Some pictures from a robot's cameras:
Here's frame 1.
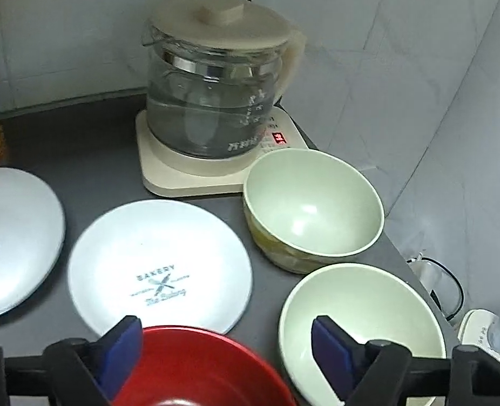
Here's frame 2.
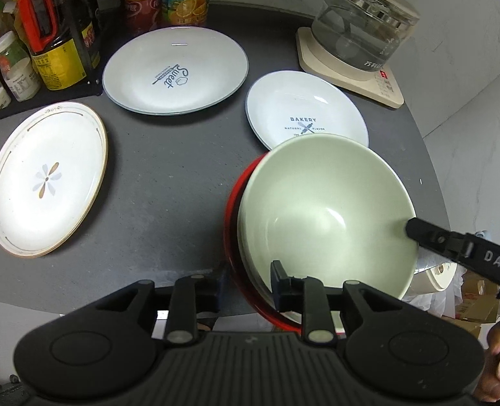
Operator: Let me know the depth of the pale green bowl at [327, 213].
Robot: ~21.6 cm
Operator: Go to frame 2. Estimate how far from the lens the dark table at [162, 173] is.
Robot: ~25.8 cm
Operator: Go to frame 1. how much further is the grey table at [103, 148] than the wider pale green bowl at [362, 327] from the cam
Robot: ~13.5 cm
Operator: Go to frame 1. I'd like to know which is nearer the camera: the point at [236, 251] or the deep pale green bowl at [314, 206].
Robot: The point at [236, 251]
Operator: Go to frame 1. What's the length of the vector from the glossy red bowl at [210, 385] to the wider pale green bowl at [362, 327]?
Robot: ~16.4 cm
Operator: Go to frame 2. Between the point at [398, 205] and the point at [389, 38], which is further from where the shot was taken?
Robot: The point at [389, 38]
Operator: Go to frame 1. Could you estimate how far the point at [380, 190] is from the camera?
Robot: ~106.7 cm
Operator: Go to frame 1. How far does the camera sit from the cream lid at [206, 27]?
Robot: ~37.2 cm
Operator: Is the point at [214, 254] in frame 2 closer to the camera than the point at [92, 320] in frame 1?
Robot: Yep
